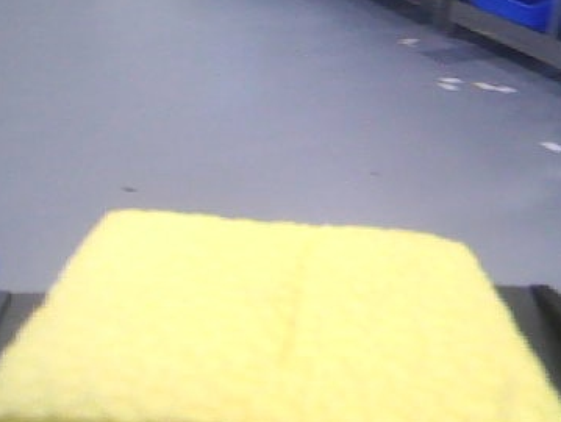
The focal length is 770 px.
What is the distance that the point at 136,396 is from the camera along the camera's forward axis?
0.076 m

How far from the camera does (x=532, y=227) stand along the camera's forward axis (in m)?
2.004

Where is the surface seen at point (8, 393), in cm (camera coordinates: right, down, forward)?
(-2.6, 1.7, 7.5)

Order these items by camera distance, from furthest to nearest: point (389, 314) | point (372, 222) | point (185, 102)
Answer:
point (185, 102) > point (372, 222) > point (389, 314)

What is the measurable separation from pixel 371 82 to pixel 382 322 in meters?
2.768

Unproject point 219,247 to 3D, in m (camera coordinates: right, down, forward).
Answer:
(-0.008, 0.005, 0.101)

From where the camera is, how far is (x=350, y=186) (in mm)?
2130

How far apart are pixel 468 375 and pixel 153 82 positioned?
8.918 ft

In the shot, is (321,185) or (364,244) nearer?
(364,244)

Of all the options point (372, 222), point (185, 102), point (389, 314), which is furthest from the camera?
point (185, 102)

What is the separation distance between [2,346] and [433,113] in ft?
8.401

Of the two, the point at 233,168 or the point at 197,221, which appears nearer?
the point at 197,221

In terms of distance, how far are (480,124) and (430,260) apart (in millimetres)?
2522

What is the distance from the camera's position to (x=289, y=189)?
6.874ft

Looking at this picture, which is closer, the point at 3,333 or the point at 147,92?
the point at 3,333

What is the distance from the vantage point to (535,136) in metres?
2.470

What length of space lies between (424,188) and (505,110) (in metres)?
0.679

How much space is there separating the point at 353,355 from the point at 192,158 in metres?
2.163

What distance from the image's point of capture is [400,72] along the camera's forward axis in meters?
2.883

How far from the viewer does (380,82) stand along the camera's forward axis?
279.9 cm

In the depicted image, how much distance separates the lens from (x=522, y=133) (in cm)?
247.6

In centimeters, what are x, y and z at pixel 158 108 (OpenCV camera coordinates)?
(-40.4, -33.9, 252.0)

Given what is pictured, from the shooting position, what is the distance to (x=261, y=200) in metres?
2.041
